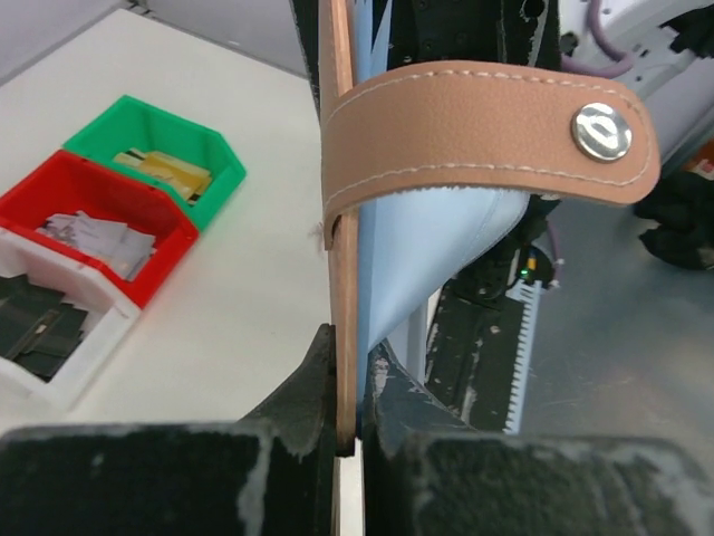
What distance separates the spot at pixel [176, 323] from the camera, in inches?
Answer:
21.4 in.
What's the depth of the spot at pixel [664, 319] in this frame, in inches?
Answer:
27.3 in.
What's the z-distance of the spot at pixel [502, 47] from the camera, in inches?
Answer:
8.0 in.
what depth is the spot at pixel [558, 294] at
Answer in inches.
Answer:
26.8 in.
Would you say the spot at pixel [596, 120] sits under 1 in away from the camera?
Answer:
No.
the depth at the spot at pixel [520, 153], in inches?
Answer:
2.7 in.
Is distance camera to the spot at pixel [579, 170] smaller than 2 in?
Answer:
No.
need distance the spot at pixel [502, 47] to the spot at pixel [596, 120]
Answer in inches.
Answer:
6.1 in.
